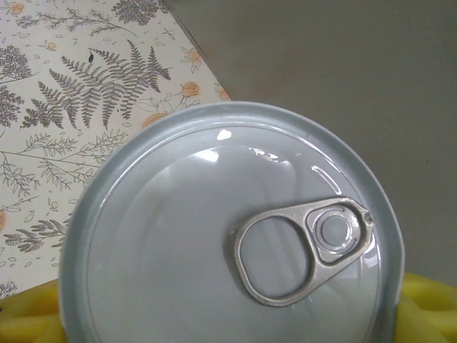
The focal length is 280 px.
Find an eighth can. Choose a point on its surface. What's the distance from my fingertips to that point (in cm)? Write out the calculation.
Where the fingertips would meet: at (236, 273), depth ≈ 9.4 cm
Eighth can: at (215, 249), depth ≈ 7.1 cm
Forward = object depth - fingertip depth = 7.1 - 9.4 = -2.3 cm
Right of the fingertips ≈ -0.6 cm
Down from the fingertips ≈ -1.5 cm
Distance = sqrt(forward^2 + right^2 + down^2) = sqrt((-2.3)^2 + (-0.6)^2 + (-1.5)^2) = 2.8 cm
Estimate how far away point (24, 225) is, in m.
0.249
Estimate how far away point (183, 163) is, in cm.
7.6
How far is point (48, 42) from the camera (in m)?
0.305
